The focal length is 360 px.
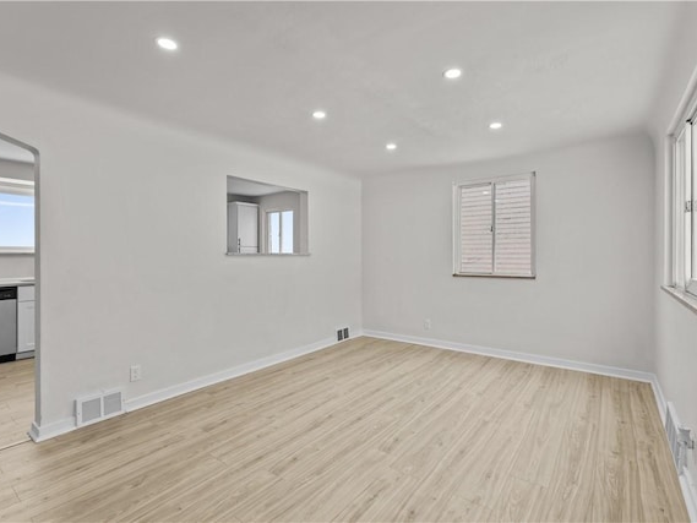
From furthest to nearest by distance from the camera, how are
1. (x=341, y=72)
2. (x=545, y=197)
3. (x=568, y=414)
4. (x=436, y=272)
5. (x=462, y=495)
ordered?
(x=436, y=272)
(x=545, y=197)
(x=568, y=414)
(x=341, y=72)
(x=462, y=495)

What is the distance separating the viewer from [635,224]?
3652 mm

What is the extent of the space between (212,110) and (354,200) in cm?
293

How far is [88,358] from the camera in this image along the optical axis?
2847mm

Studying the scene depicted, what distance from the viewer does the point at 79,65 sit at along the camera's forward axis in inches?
88.1

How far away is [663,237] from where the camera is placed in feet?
9.84

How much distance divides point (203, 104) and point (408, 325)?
3.84 m

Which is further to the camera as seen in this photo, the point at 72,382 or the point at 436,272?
the point at 436,272

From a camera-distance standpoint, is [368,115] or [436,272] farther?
[436,272]

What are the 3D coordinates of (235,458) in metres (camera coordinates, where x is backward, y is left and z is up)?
(-2.31, 0.71, -1.24)

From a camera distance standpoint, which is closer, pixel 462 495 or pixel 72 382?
pixel 462 495

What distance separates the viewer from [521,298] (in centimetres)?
437

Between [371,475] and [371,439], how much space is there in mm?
428

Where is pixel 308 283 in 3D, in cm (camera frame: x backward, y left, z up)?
(-484, 53, -29)

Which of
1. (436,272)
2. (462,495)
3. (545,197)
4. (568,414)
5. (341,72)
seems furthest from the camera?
(436,272)

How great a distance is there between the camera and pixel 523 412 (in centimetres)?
295

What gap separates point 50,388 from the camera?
265 centimetres

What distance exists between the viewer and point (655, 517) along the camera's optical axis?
1.75 m

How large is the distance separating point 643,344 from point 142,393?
479 cm

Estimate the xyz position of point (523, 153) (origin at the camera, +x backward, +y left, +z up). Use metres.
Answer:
(-4.23, -2.05, 1.26)

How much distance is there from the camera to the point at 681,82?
215 cm

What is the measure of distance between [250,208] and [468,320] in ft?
15.6

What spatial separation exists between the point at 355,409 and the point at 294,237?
150 inches
